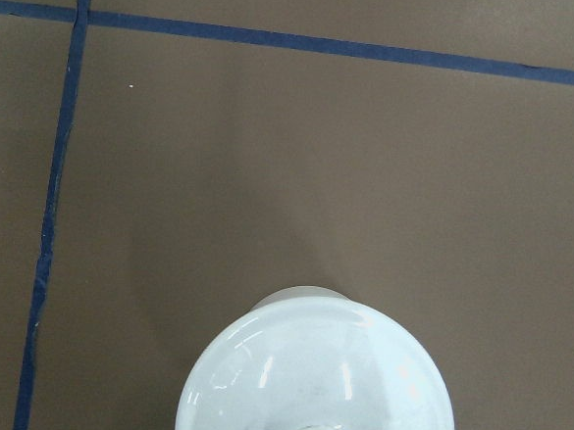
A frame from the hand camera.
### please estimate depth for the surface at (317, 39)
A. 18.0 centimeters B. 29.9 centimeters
B

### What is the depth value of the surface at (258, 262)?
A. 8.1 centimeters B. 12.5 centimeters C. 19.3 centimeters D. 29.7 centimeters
D

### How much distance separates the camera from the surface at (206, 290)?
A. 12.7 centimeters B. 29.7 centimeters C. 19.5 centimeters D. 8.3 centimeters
B

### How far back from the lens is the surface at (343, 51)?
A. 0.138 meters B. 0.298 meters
B

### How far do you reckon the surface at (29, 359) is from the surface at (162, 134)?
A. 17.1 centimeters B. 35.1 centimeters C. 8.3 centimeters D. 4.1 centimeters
A

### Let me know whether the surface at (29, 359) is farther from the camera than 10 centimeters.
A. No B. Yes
B

